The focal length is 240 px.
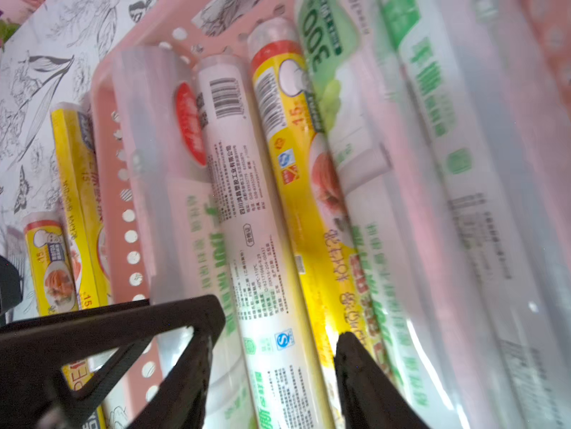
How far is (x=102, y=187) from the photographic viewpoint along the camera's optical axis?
164 millimetres

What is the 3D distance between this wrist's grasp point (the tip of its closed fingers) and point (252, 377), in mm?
72

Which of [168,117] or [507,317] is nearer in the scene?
[507,317]

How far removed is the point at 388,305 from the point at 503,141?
0.081 m

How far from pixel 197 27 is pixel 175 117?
58 mm

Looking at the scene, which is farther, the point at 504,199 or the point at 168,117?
the point at 168,117

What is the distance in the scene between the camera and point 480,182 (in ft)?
0.346

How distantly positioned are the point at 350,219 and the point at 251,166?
72 millimetres

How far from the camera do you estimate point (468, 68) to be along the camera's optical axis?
104 millimetres

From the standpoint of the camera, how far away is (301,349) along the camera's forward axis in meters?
0.146

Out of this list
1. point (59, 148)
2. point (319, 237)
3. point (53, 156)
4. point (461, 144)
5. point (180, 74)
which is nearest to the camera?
point (461, 144)

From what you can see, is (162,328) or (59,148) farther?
(59,148)

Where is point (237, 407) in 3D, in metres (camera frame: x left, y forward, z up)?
(0.029, 0.144, -0.107)

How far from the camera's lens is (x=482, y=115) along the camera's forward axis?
10.3cm

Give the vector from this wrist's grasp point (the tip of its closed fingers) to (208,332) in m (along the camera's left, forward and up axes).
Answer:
(0.029, 0.006, 0.003)

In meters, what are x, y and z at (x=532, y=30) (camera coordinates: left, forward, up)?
(-0.098, 0.099, 0.068)

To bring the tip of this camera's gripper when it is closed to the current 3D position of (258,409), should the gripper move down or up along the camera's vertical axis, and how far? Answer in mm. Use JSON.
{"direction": "down", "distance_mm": 61}

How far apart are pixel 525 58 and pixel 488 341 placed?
0.361ft

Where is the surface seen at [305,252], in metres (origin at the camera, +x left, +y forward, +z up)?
(-0.012, 0.144, -0.021)

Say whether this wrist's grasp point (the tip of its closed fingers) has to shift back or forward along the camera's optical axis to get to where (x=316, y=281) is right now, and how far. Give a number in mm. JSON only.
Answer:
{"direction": "forward", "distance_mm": 44}

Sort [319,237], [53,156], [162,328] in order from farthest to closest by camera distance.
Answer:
[53,156], [319,237], [162,328]

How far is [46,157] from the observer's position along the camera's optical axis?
38.9cm

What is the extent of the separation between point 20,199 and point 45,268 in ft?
0.770

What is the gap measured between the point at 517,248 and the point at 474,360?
0.157 ft

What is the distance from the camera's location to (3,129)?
1.575ft

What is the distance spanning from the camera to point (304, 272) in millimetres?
145

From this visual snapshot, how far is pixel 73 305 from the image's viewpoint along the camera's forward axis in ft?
1.048
